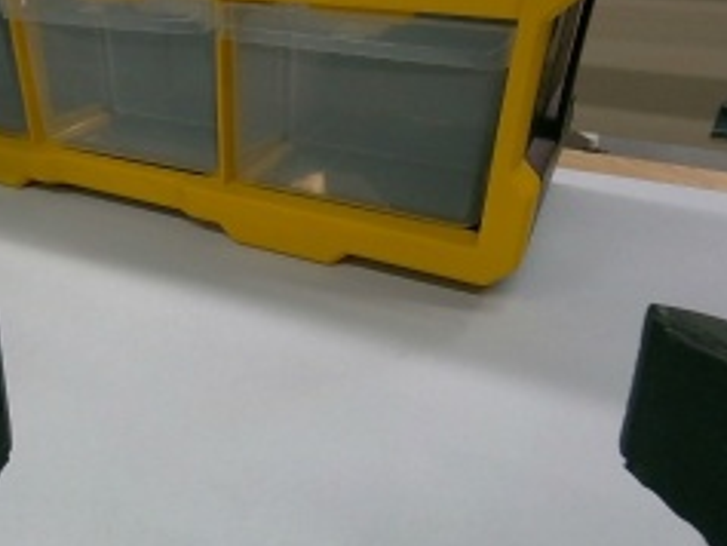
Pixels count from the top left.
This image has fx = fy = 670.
**Distance of point 332,13 from the lens? Answer in a sentence.**
Relative to the camera, point 332,13 sits at a depth of 10.0 inches.

**Which is nearer to us in this shot, point 682,403 or point 170,225? Answer in a sentence.**
Point 682,403 and point 170,225 differ in depth, and the closer of them is point 682,403.

**From this vantage point, how far off is point 167,314? Answer in a sentence.**
The camera sees point 167,314 at a depth of 10.1 inches.

